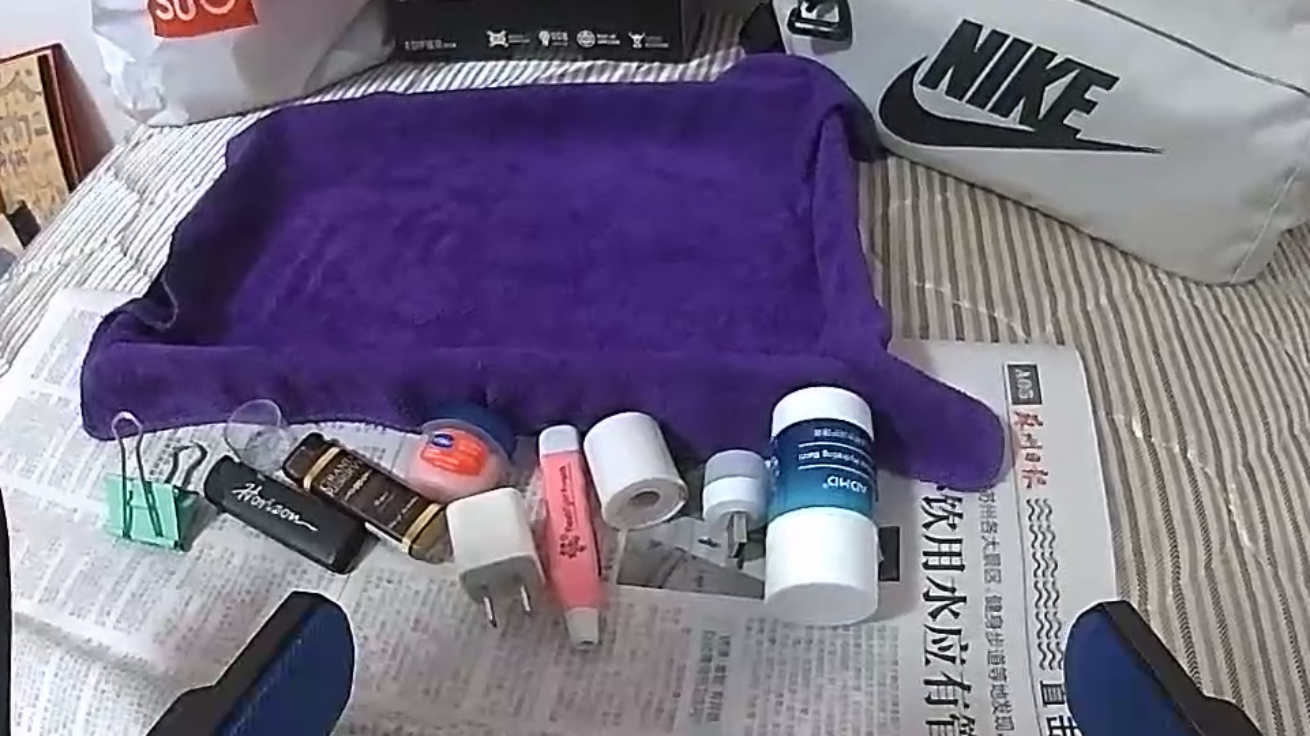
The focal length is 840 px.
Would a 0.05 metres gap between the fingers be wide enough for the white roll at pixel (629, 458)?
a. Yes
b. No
a

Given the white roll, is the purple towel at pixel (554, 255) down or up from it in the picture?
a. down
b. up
b

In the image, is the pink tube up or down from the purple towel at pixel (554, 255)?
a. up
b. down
b

